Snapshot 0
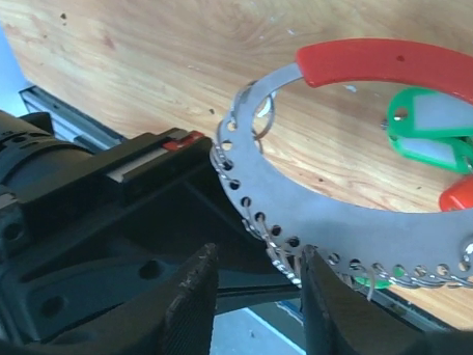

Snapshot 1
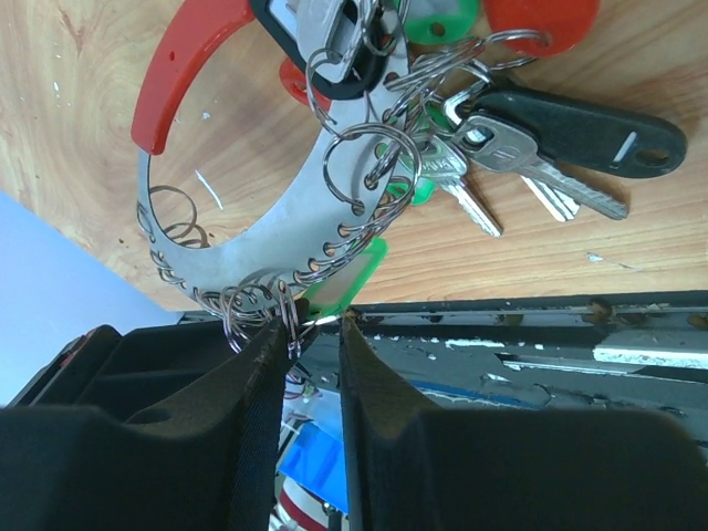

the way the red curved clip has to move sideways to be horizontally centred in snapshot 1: right.
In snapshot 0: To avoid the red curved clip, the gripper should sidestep left.
